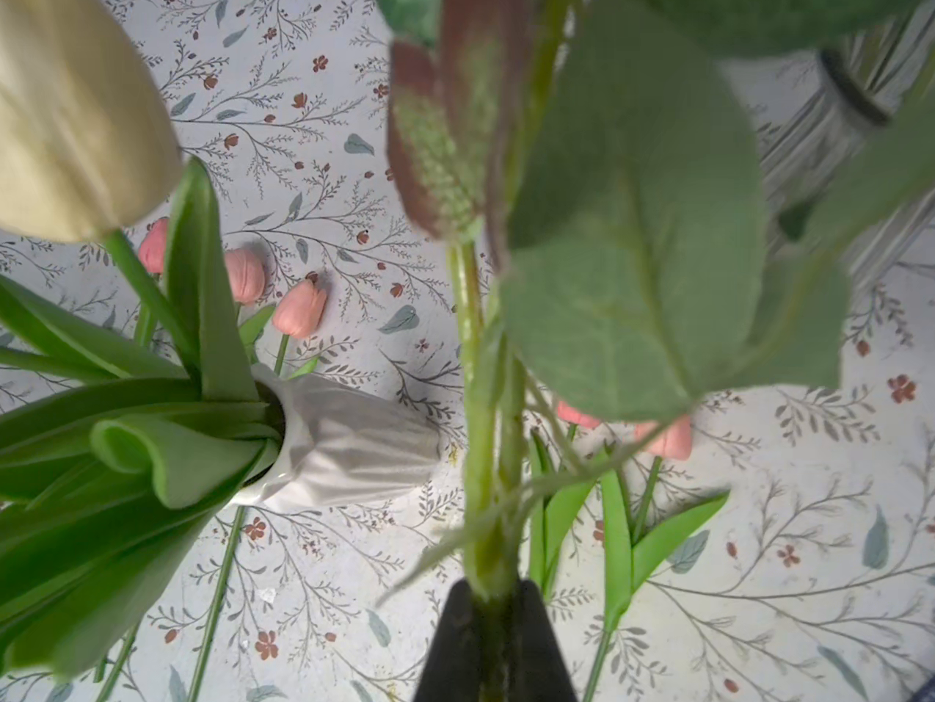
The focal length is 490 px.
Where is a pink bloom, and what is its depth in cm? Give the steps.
Position in the image: (241, 261)
Edge pixels: (240, 248), (252, 301)
Apparent span = sqrt((252 - 240)**2 + (301 - 248)**2) = 54 px
Actual span ~ 4.3 cm
Distance = focal length * actual span / apparent span = 490 * 4.3 / 54 = 39.0 cm
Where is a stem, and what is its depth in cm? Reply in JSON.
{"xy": [231, 540], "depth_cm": 36.8}
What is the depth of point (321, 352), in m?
0.40
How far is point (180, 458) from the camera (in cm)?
12.8
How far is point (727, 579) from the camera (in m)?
0.31
